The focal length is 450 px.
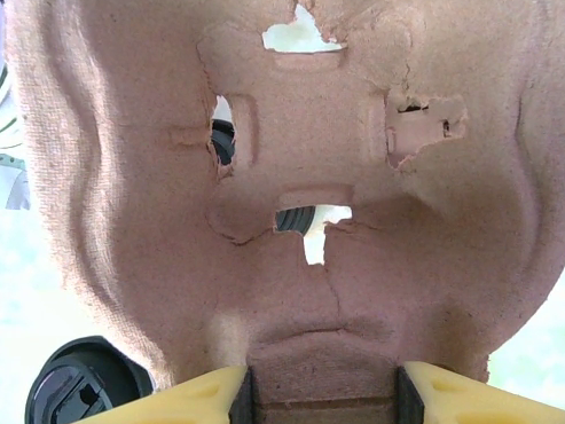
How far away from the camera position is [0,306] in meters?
0.470

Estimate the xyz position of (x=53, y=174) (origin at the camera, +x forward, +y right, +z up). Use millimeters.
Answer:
(85, -42, 7)

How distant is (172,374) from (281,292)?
2.8cm

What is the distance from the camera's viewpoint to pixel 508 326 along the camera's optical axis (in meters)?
0.087

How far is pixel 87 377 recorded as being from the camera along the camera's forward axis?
0.284 meters

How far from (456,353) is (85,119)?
3.50 inches

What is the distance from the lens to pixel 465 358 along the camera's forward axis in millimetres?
92

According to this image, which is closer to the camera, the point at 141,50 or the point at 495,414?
the point at 495,414

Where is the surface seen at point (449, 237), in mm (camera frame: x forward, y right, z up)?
(99, 38, -6)

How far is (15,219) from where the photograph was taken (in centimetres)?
48.1

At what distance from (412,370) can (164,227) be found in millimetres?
61

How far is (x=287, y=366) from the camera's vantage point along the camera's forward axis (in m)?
0.092

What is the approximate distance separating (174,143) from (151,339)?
4.3 centimetres

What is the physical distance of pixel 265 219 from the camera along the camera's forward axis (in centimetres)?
11.9

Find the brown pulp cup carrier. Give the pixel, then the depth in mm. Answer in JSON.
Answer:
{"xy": [119, 164], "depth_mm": 90}

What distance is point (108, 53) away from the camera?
0.087m

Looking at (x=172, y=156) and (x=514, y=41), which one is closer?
(x=514, y=41)
